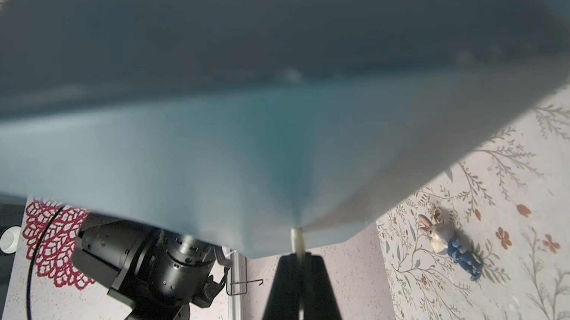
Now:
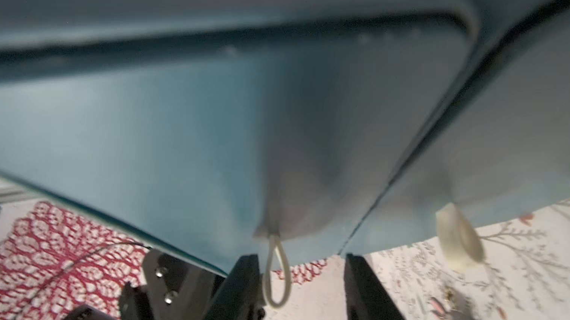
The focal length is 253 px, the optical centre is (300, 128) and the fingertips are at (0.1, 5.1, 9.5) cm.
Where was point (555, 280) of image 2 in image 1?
[520, 167]
